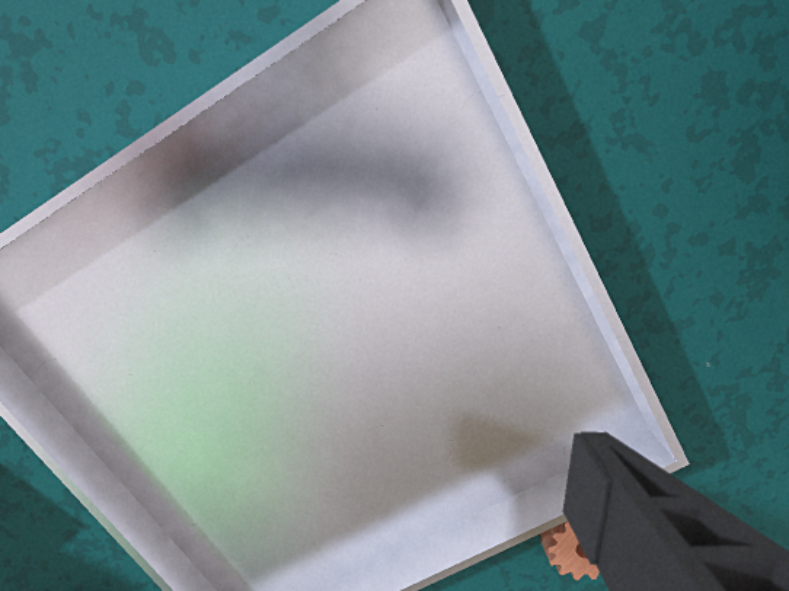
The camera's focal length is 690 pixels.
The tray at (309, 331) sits four inches from the gripper's fingertips.
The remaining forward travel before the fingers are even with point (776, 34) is four inches.
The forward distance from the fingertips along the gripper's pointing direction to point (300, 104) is four inches.
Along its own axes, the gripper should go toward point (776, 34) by five inches to the right and three inches up.
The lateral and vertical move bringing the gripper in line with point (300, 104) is zero inches to the right and two inches up.
